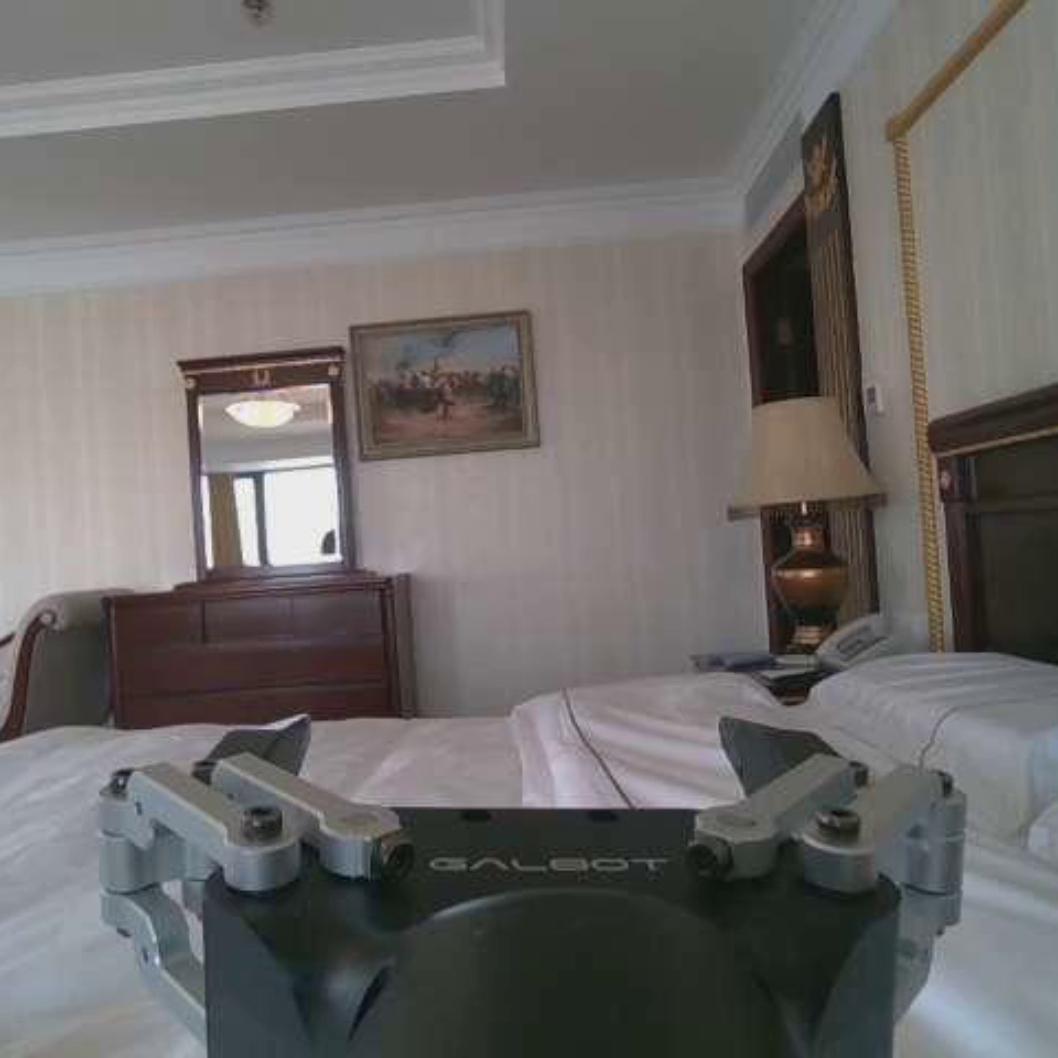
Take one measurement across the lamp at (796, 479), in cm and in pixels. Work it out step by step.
Real size ≈ 57.0 cm
Edge pixels: (766, 404), (844, 594)
Size in pixels = sqrt((844 - 766)^2 + (594 - 404)^2) = 205 px
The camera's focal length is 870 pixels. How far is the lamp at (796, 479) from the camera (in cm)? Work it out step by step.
Distance from the camera = focal length * real size / size in pixels = 870 * 57.0 / 205 = 241.9 cm
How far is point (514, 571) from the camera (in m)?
3.75
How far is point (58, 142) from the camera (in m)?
2.95
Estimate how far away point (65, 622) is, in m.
3.14
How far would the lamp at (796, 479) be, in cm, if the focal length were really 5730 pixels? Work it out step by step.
Distance from the camera = focal length * real size / size in pixels = 5730 * 57.0 / 205 = 1593.2 cm
